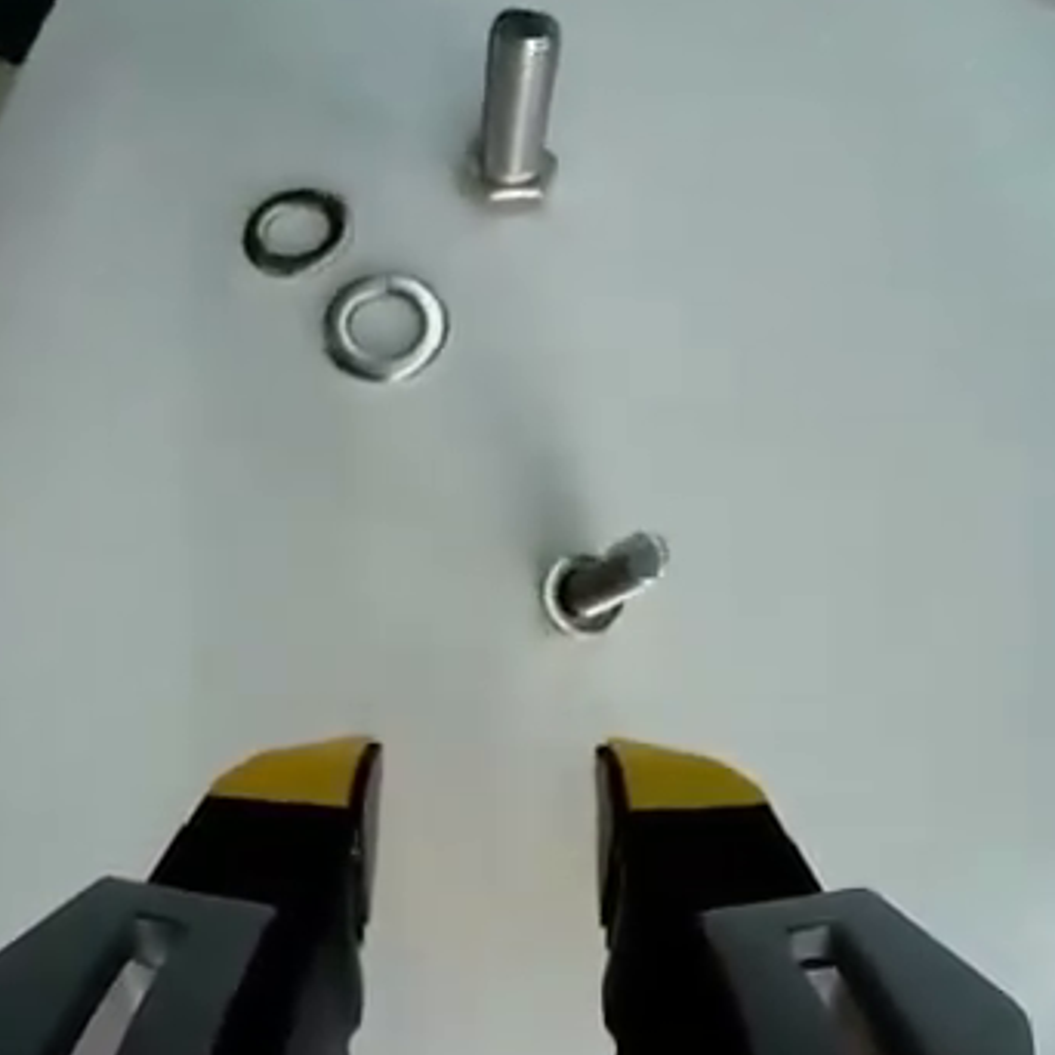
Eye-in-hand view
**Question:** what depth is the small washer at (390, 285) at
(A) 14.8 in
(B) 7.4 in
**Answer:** (B) 7.4 in

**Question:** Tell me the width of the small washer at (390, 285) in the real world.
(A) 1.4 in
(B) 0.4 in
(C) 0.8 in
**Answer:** (A) 1.4 in

